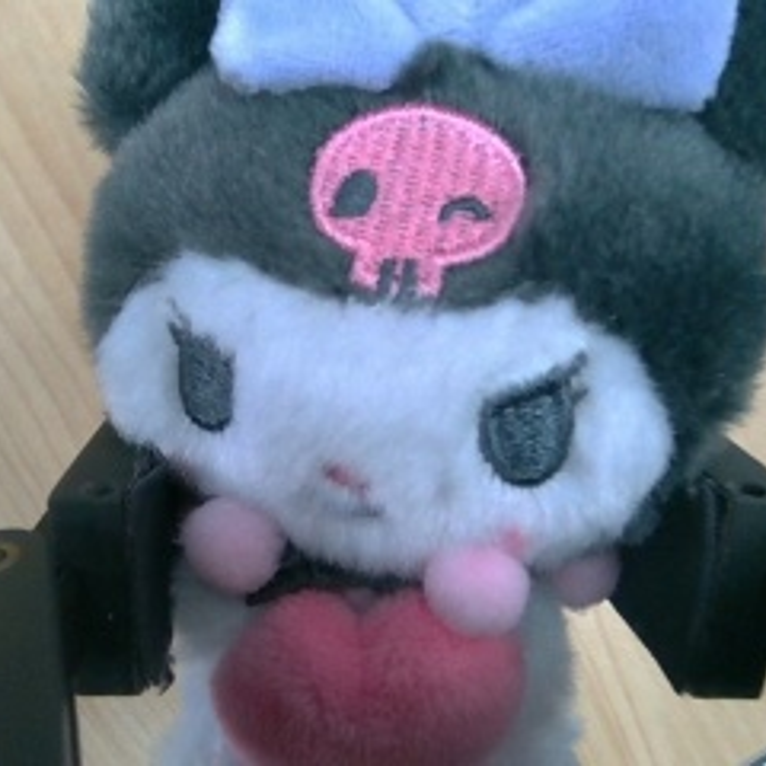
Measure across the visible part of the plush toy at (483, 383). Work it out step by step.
Real span ≈ 6.8 cm
Endpoints: (103, 383), (751, 383)
Span in pixels = 751 - 103 = 648 px
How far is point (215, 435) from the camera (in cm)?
7.4
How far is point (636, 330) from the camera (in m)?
0.07
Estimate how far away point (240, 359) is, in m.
0.07
